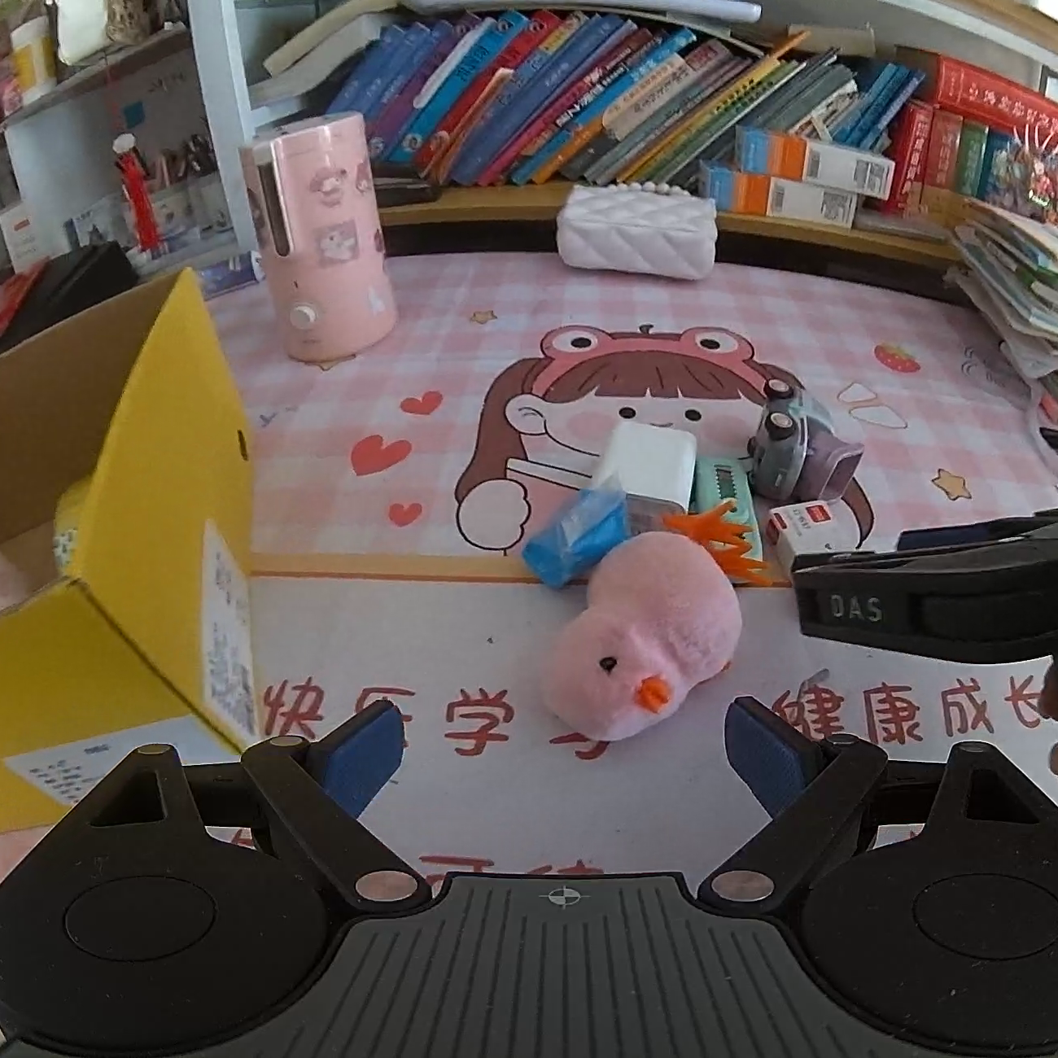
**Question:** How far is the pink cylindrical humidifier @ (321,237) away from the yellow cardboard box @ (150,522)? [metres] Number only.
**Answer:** 0.240

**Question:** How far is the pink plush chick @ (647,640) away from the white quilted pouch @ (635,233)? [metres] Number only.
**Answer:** 0.351

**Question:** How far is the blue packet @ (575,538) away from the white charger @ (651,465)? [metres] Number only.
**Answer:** 0.059

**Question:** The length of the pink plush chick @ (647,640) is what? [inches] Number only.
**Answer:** 2.9

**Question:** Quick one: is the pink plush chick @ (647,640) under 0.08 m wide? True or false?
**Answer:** true

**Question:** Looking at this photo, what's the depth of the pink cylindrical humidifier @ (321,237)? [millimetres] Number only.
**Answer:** 307

